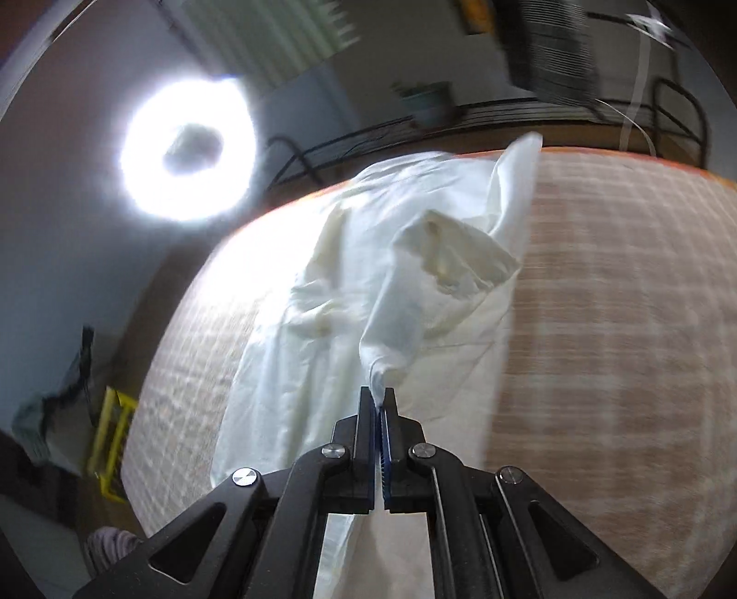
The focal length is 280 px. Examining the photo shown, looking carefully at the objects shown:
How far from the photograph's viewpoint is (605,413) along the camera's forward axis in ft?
0.41

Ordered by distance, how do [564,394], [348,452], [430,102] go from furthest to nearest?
1. [430,102]
2. [564,394]
3. [348,452]

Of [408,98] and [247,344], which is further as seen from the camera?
[408,98]

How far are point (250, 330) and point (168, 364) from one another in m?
0.26

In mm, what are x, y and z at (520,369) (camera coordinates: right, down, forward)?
(98, 33, 167)

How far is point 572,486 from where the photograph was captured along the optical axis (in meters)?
0.11

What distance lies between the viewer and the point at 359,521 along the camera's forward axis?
0.485 feet

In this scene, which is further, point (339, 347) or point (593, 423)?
point (339, 347)

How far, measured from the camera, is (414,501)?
0.217 ft

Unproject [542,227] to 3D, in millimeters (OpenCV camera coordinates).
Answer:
(157, -85, 216)

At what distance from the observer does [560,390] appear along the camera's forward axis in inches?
5.77

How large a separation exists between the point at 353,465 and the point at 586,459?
0.471ft

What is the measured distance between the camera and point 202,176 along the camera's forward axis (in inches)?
17.42

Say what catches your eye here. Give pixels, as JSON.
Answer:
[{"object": "woven mat", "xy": [622, 323]}]

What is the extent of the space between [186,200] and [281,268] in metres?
0.34

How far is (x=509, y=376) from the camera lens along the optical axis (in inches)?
6.62

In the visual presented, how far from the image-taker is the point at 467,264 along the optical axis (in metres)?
0.18

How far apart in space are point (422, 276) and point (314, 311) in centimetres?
11.7
